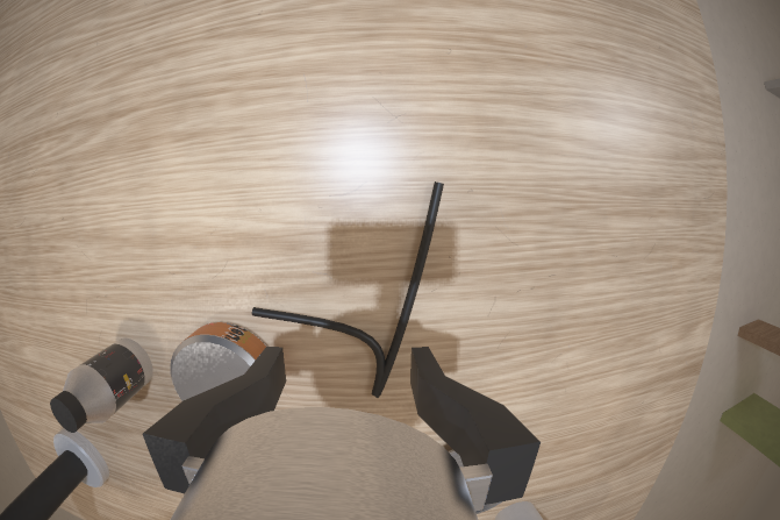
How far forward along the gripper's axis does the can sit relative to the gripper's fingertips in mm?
roughly 57 millimetres
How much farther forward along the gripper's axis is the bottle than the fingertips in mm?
roughly 27 millimetres
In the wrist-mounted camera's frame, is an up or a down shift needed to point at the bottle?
down
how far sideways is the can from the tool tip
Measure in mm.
left by 100 millimetres
